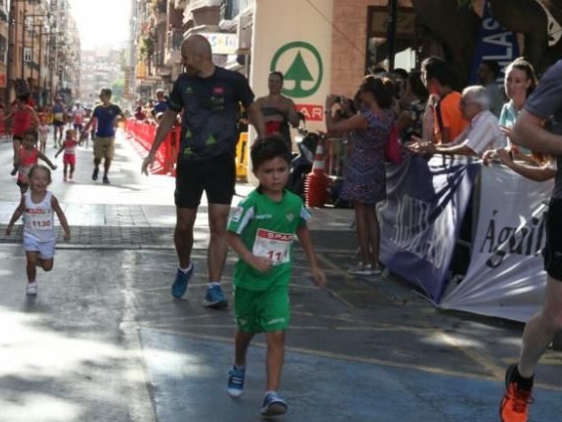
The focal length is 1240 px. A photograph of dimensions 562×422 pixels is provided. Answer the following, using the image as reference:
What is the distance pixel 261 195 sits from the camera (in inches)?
234

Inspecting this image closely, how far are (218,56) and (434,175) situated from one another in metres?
32.7

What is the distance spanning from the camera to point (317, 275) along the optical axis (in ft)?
19.4

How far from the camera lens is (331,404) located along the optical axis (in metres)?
6.11

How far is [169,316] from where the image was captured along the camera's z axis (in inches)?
333

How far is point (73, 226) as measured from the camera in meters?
13.7

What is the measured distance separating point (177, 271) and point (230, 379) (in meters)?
3.61

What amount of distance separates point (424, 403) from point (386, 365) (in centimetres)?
91

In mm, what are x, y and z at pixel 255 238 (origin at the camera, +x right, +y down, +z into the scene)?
(-123, 130, 5862)

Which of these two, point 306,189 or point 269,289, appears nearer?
point 269,289

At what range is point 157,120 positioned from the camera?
34.3 meters

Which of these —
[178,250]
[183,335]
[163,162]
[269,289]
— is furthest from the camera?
[163,162]

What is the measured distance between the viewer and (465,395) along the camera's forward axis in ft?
21.3

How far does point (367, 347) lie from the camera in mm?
7678

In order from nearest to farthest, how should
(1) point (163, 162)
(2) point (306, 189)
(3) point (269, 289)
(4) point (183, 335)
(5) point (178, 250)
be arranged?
(3) point (269, 289) → (4) point (183, 335) → (5) point (178, 250) → (2) point (306, 189) → (1) point (163, 162)

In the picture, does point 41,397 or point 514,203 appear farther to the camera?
point 514,203

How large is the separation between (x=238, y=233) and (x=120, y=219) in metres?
9.15

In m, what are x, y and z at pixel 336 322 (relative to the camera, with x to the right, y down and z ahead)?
(0.38, 0.77, 8.53)

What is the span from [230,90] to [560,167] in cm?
405

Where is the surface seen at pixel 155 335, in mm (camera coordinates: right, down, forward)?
(-781, 778, 7677)

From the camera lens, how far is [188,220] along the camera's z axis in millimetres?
9119

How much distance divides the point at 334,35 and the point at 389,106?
17.8m

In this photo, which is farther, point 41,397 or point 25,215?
point 25,215
